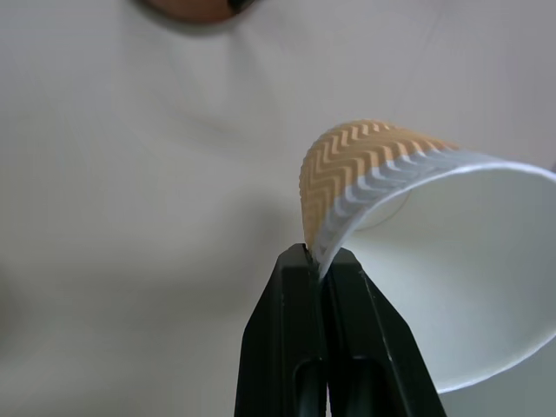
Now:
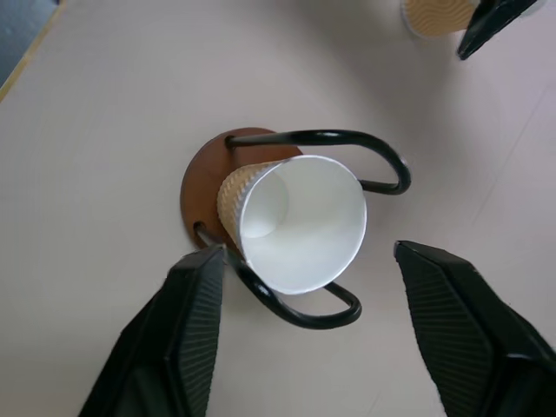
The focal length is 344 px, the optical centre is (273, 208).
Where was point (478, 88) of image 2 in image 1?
out of view
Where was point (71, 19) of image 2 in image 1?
out of view
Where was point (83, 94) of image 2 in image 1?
out of view
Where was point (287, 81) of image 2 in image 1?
out of view
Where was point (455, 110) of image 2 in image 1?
out of view
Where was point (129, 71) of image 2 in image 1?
out of view
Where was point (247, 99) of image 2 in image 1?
out of view
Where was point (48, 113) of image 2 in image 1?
out of view
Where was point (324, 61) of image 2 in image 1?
out of view
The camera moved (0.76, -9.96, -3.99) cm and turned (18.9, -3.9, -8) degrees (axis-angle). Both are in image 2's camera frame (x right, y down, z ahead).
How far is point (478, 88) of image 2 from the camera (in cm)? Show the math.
In image 1: out of view, so can't triangulate
Estimated depth ≈ 34.6 cm
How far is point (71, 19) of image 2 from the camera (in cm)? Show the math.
In image 1: out of view, so can't triangulate
Estimated depth ≈ 19.2 cm
